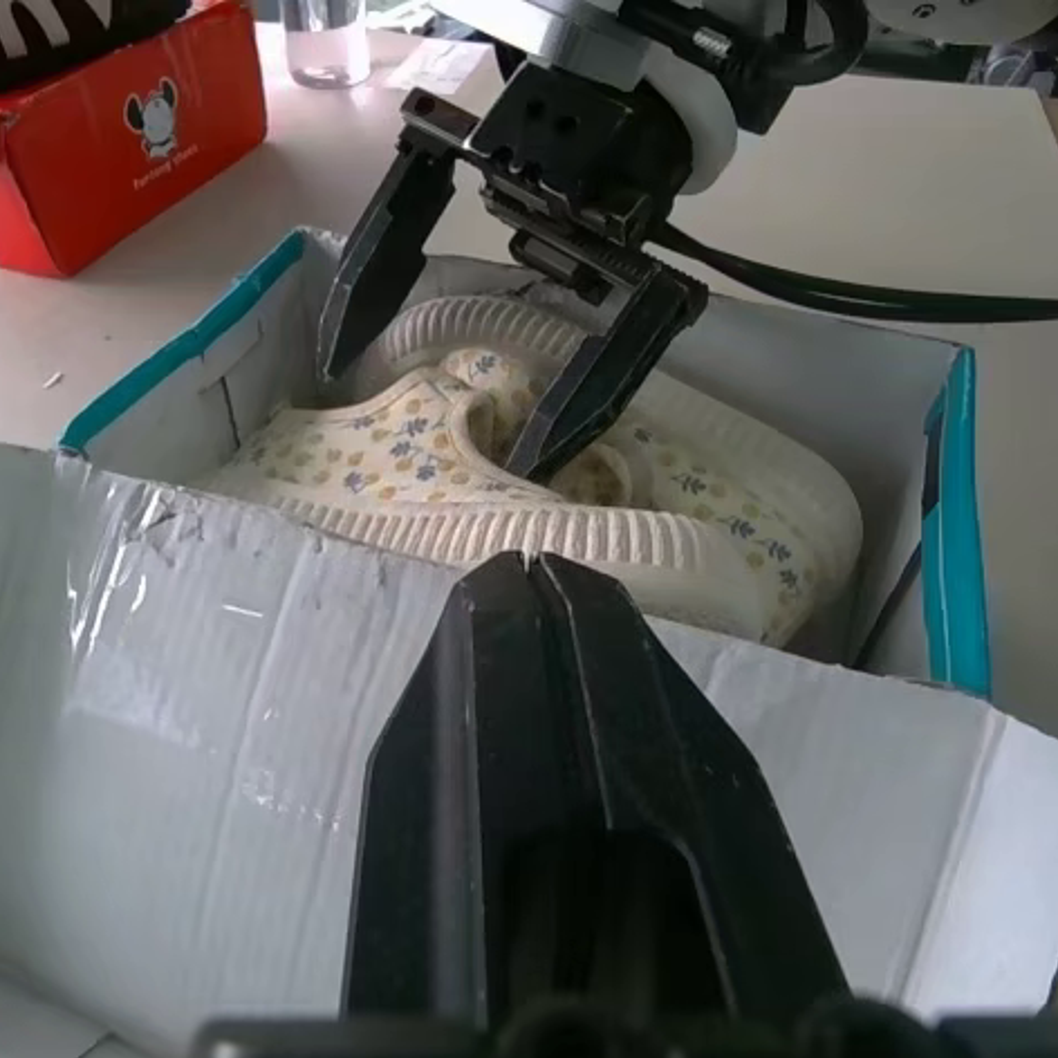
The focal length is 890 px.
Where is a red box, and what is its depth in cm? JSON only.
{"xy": [30, 180], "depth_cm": 42.9}
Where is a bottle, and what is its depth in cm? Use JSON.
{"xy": [328, 50], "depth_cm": 65.2}
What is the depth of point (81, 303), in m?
0.454
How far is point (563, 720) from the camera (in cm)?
6.8
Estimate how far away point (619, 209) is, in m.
0.219
